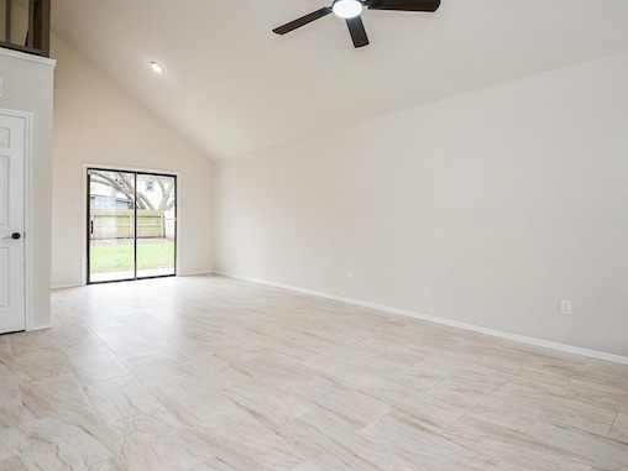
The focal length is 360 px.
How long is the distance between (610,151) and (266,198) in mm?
5157

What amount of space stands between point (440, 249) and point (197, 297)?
3710 millimetres

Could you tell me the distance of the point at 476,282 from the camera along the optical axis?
12.6 ft

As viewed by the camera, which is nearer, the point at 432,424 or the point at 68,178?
the point at 432,424

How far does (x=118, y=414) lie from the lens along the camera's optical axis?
89.6 inches

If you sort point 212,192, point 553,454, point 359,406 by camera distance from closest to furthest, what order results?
point 553,454 < point 359,406 < point 212,192

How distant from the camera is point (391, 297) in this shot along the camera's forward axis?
4.71 metres

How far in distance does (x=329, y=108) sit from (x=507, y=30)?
2446mm

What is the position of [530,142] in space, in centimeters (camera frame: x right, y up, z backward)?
(214, 91, -341)

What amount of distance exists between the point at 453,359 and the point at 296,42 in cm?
373

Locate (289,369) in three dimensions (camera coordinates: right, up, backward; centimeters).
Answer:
(-19, -108, -294)

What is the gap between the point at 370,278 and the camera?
16.3ft

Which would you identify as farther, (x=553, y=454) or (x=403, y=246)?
(x=403, y=246)

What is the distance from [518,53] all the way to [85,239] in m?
7.07

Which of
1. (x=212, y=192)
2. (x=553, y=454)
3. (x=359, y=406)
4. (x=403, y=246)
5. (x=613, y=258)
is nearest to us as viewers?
(x=553, y=454)

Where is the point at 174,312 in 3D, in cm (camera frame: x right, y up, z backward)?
(-177, -98, -477)

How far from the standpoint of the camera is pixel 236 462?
5.94ft

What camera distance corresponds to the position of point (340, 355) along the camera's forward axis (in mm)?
3223

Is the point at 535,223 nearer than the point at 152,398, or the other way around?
the point at 152,398

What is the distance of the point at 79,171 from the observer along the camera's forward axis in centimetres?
657

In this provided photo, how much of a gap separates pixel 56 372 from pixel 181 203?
5261mm

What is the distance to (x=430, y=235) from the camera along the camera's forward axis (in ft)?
13.9

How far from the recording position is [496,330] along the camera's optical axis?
3.70 m
